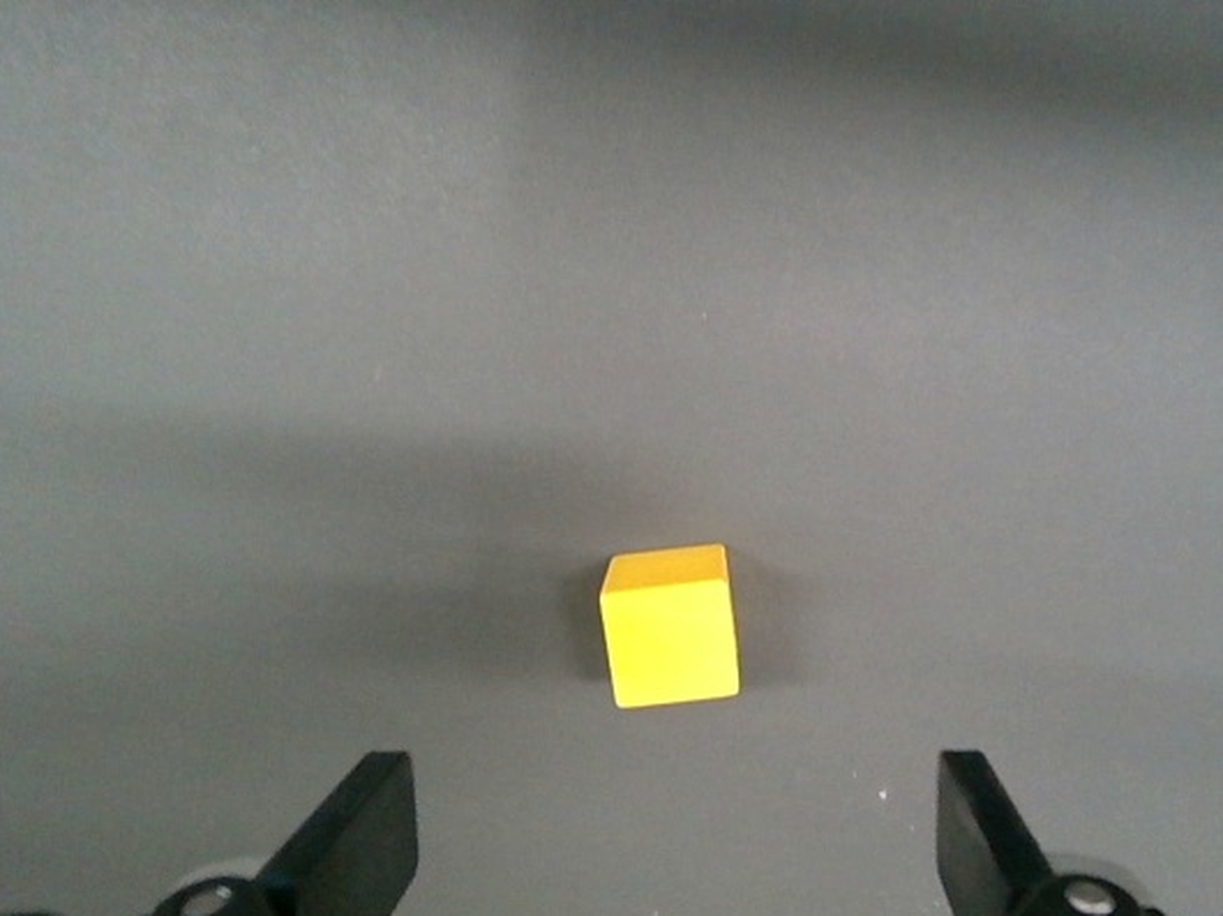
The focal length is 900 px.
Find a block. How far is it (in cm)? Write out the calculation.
Location: (668, 624)
Opposite edges: (659, 551), (678, 702)
Apparent size = sqrt((678 - 659)^2 + (702 - 551)^2) = 152 px
Actual size: about 6.4 cm
Depth = focal length * actual size / apparent size = 900 * 6.4 / 152 = 37.9 cm
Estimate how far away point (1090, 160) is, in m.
0.366
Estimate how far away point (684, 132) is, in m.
0.361
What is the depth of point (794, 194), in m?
0.367
